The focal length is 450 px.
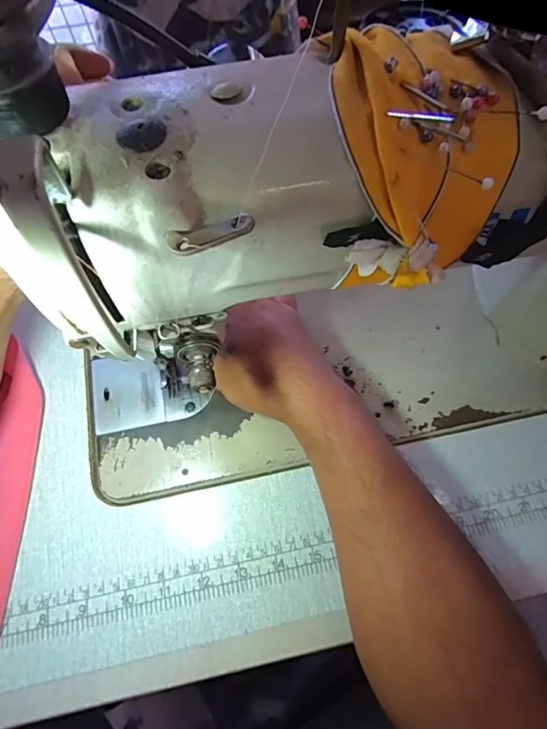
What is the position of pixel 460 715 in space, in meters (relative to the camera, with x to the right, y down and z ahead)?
(0.089, 0.166, 0.212)

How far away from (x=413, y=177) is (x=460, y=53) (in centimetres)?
5.9

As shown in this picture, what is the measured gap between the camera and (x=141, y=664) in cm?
27.9

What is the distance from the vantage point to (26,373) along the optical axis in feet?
1.081

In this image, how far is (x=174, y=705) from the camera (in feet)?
2.790

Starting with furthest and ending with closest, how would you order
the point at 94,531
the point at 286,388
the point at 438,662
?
the point at 94,531
the point at 286,388
the point at 438,662

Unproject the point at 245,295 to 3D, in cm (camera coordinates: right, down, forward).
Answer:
(-1.2, -3.0, 19.4)

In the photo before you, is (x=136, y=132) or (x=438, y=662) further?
(x=438, y=662)

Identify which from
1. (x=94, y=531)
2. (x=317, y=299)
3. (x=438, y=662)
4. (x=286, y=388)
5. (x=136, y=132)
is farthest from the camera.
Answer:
(x=317, y=299)

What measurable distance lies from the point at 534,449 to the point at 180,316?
27.8 cm

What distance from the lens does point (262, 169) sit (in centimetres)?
14.9

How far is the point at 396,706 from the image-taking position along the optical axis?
23.6 centimetres

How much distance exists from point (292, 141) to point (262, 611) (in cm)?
27.3

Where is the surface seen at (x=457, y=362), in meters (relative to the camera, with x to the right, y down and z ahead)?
(0.148, -0.001, 0.359)

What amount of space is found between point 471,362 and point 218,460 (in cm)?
21.4

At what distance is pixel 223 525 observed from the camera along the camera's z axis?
31.2cm

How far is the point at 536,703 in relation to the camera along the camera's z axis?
20.8cm

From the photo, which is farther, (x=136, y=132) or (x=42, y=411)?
(x=42, y=411)

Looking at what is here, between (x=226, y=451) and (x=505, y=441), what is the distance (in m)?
0.207

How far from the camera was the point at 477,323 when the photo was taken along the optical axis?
14.56 inches

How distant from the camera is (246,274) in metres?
0.180

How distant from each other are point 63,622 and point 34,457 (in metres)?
0.112

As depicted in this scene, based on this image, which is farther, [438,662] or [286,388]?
[286,388]
